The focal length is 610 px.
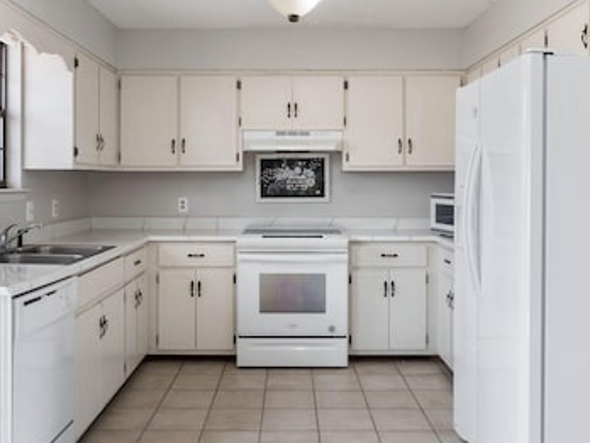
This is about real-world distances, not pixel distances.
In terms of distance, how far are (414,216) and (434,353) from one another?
3.54 ft

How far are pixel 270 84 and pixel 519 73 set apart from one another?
2.66 m

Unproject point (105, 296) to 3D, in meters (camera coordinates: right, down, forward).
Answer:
(-1.01, 0.39, 3.30)

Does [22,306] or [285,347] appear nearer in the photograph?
[22,306]

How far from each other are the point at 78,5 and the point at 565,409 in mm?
3341

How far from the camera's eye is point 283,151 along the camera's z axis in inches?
187

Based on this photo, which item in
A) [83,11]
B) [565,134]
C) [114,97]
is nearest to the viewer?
[565,134]

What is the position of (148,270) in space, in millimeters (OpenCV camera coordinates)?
(-1008, 330, 4239)

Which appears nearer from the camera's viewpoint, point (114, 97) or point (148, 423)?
point (148, 423)

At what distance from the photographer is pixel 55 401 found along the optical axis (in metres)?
2.61

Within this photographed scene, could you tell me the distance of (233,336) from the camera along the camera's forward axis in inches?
171

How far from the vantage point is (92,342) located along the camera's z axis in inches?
122

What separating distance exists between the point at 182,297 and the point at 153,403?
0.89m

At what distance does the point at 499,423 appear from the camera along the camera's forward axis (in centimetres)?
240

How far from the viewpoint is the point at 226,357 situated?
4.49 metres

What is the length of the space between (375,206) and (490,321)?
2.46 metres

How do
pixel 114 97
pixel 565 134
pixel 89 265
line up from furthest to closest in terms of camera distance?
pixel 114 97, pixel 89 265, pixel 565 134

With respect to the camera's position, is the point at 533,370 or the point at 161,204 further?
the point at 161,204

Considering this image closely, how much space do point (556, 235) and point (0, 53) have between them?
3.10m

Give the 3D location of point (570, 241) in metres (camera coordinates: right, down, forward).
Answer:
(0.93, 0.07, 2.09)

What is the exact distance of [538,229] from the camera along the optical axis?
2.08 metres

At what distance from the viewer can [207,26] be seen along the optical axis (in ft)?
14.5

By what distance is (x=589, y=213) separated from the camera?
6.83 ft
